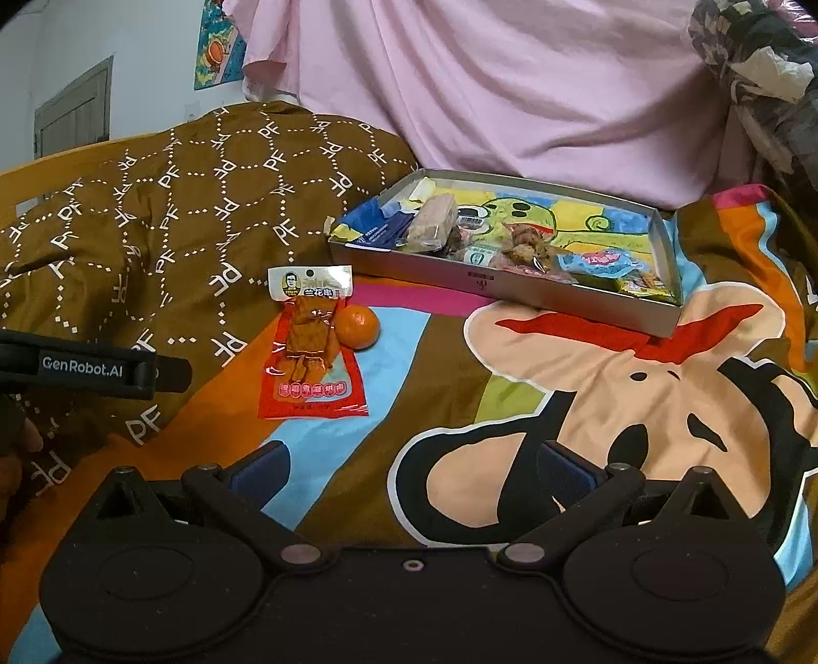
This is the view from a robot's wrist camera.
Find the true width of the orange seen at x=358, y=327. (Unit: cm) Reply in plain English. Answer: The estimated width of the orange seen at x=358, y=327 is 3.8 centimetres.
How much distance lies between the packet seen at x=312, y=352 and the pink sheet seen at x=485, y=92, point to point, in cm? Reply in plain English. Answer: A string stretched from the packet seen at x=312, y=352 to the pink sheet seen at x=485, y=92 would measure 50.3 centimetres.
